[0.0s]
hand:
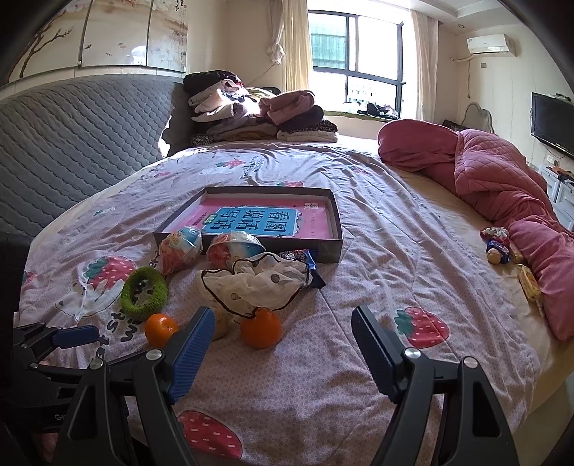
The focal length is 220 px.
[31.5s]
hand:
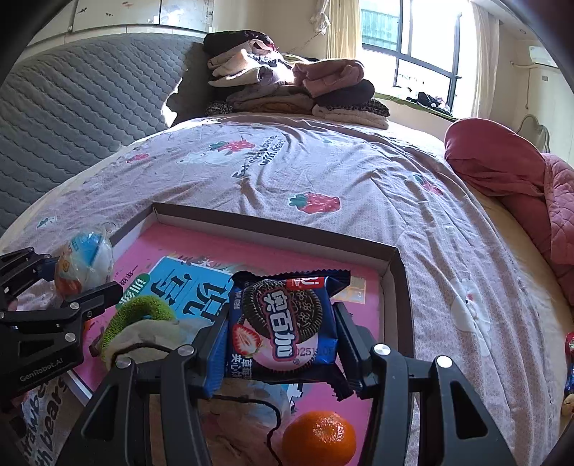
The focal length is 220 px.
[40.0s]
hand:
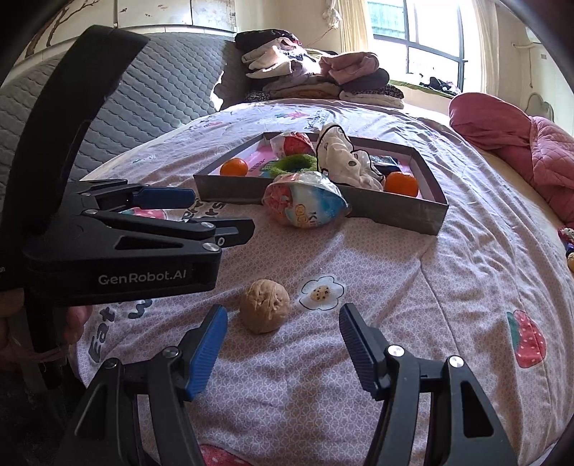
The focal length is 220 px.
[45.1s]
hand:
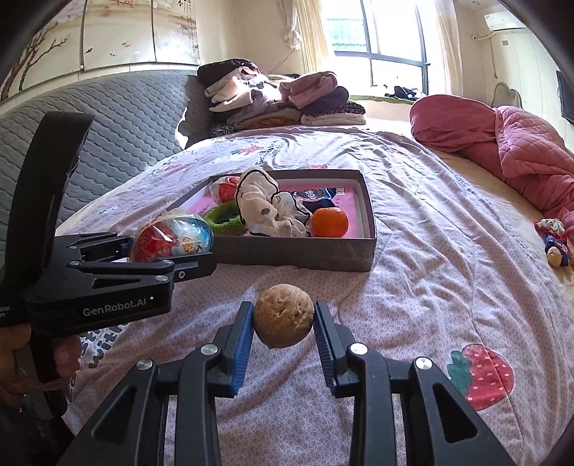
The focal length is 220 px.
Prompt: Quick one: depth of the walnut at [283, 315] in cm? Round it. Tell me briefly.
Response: The depth of the walnut at [283, 315] is 10 cm.

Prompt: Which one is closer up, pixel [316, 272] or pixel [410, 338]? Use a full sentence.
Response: Of pixel [316, 272] and pixel [410, 338], the one in front from the camera's view is pixel [410, 338].

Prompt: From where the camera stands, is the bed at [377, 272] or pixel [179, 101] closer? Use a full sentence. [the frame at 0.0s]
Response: Between the bed at [377, 272] and pixel [179, 101], the one closer to the camera is the bed at [377, 272].

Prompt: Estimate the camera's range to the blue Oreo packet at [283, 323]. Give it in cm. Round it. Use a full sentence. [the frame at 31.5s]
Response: The depth of the blue Oreo packet at [283, 323] is 10 cm.

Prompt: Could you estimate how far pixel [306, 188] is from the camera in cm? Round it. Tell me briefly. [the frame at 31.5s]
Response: The range from the camera to pixel [306, 188] is 34 cm.

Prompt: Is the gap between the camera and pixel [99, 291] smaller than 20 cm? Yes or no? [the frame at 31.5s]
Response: Yes.

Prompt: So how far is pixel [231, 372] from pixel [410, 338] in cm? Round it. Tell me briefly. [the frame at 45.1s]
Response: Between pixel [231, 372] and pixel [410, 338], the distance is 13 cm.

